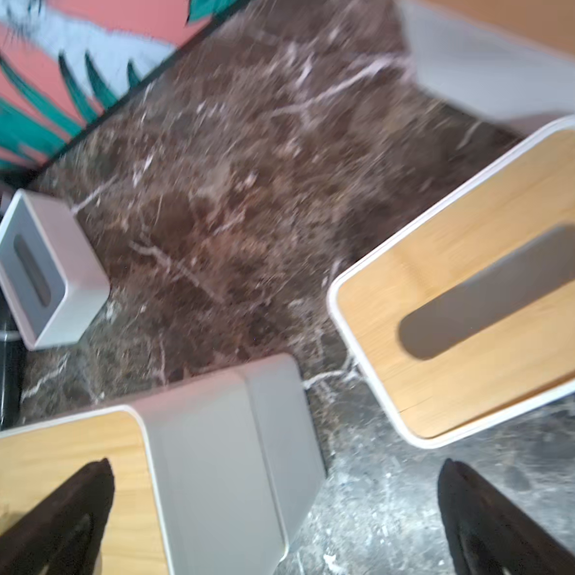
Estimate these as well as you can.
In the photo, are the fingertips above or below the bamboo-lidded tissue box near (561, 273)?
The fingertips appear below the bamboo-lidded tissue box near (561, 273) in the photo.

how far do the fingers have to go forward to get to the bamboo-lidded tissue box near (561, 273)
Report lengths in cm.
About 11.0 cm along the axis.

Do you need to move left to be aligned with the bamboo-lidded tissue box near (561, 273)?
No

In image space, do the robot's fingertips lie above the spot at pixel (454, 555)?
Yes.

